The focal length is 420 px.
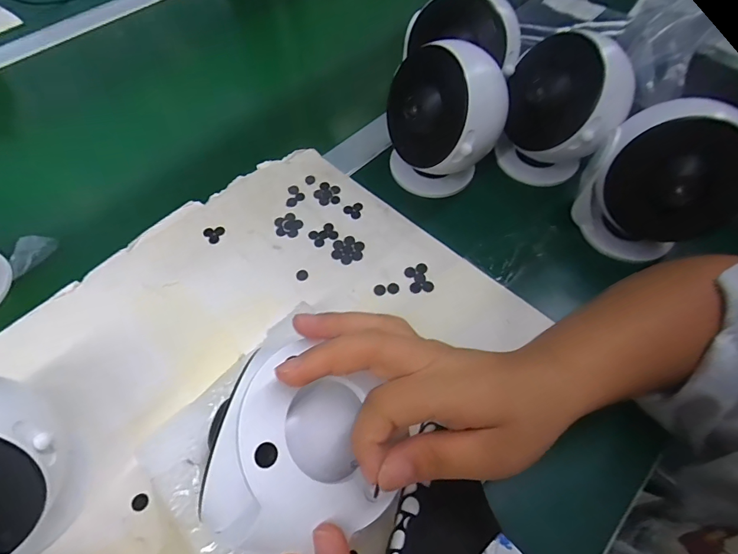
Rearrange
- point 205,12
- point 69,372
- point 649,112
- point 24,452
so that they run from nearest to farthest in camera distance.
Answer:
point 24,452 < point 69,372 < point 649,112 < point 205,12

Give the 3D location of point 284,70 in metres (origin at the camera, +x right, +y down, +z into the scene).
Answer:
(-0.188, -0.457, 0.922)

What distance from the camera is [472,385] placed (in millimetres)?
191

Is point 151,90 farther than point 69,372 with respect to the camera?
Yes

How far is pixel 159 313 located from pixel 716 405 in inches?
15.40

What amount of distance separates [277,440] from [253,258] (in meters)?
0.228

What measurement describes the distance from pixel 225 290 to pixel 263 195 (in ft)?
0.353

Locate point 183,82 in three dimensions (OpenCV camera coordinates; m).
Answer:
(-0.494, -0.518, 1.108)

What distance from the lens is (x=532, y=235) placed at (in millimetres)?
393

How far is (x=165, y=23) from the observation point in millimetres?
1059

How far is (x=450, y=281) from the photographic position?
14.46 inches

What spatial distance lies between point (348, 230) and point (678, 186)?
0.275 m

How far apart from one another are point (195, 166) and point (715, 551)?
115.5 cm

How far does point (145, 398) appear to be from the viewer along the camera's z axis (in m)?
0.315

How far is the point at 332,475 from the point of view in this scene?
20.1 centimetres

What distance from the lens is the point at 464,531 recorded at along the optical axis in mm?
266

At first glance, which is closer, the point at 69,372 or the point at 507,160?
the point at 69,372

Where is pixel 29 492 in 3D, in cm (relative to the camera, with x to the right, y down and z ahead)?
(-18.0, 11.4, 22.1)

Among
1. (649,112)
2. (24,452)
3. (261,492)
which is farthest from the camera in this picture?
(649,112)

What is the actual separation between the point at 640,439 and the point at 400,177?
1.022 ft

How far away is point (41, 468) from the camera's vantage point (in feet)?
0.728

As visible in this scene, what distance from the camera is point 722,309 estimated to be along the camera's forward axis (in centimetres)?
25.9
